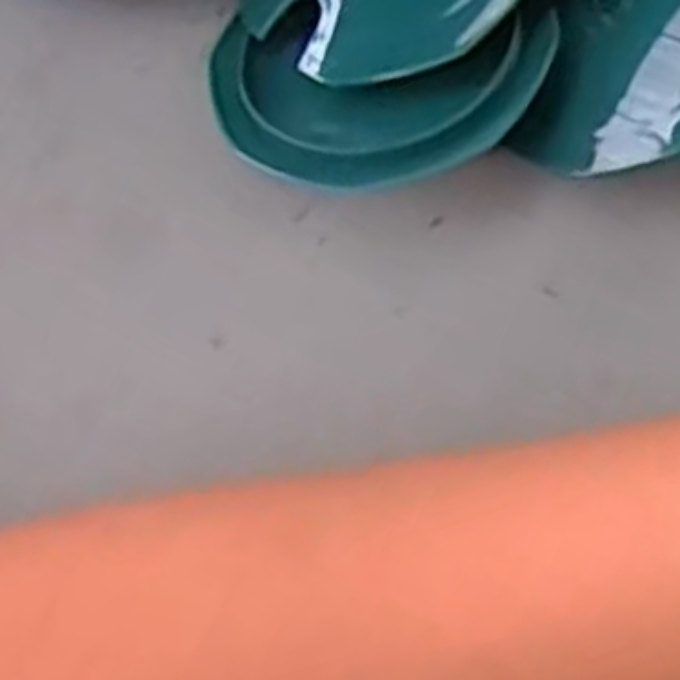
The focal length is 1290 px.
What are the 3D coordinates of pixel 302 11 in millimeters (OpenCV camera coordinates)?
(-8, -73, 289)

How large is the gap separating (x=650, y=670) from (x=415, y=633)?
0.128 feet

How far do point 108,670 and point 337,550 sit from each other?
0.137 ft

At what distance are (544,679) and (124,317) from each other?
130 millimetres

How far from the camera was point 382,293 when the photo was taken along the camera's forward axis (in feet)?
0.95

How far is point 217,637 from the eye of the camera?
0.21 metres

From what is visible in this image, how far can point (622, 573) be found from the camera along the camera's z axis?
0.21 m

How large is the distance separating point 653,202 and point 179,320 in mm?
110

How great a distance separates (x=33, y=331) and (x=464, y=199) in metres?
0.10

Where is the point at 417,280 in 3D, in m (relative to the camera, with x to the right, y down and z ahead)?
(0.017, -0.013, 0.288)

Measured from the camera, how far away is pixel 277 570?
21.6 centimetres

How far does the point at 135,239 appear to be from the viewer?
29.7 cm

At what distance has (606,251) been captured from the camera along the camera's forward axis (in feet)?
0.94

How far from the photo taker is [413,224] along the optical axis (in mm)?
290

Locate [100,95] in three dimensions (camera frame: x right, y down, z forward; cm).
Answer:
(-5.6, -5.7, 30.5)

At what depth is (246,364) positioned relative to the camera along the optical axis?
287 millimetres

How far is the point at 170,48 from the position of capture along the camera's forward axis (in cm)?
30.6
